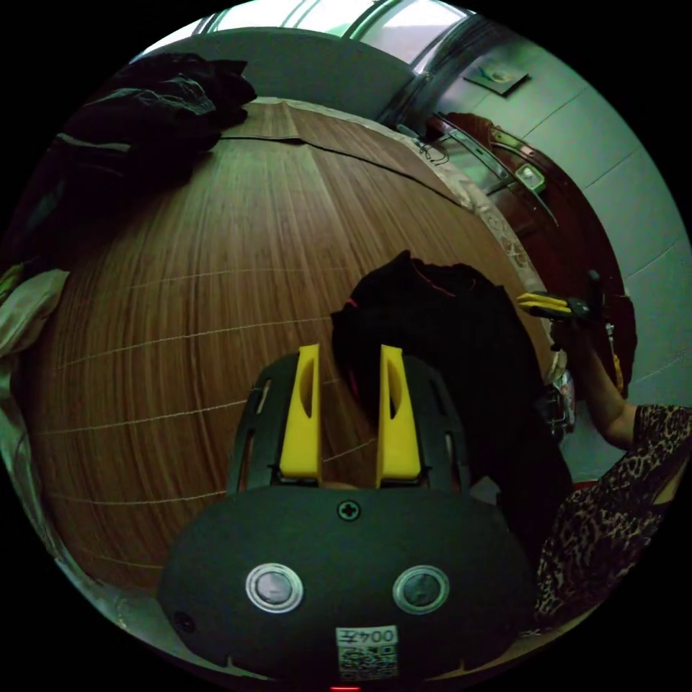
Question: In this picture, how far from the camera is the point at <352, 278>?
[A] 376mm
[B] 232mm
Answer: [B] 232mm

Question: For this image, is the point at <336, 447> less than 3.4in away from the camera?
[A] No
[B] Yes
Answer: [A] No

